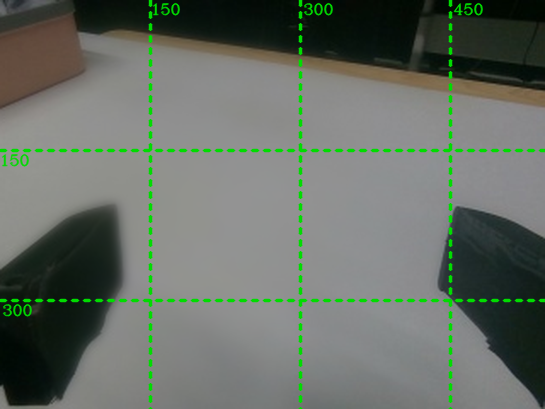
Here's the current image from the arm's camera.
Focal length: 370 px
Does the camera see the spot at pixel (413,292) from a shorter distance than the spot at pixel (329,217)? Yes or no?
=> yes
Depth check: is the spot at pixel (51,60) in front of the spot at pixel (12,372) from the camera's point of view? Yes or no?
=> no
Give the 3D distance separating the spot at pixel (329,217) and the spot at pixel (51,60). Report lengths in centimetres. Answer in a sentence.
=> From the spot at pixel (329,217) to the spot at pixel (51,60) it is 39.4 cm.
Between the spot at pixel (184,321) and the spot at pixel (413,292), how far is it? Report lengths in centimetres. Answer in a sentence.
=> The 3D distance between the spot at pixel (413,292) and the spot at pixel (184,321) comes to 12.4 cm.
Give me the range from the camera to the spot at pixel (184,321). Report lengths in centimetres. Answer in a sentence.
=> Judging by eye, the spot at pixel (184,321) is 19.2 cm from the camera.
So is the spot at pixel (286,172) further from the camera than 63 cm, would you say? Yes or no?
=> no
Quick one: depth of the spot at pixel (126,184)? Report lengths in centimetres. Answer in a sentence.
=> The range from the camera to the spot at pixel (126,184) is 28.2 cm.
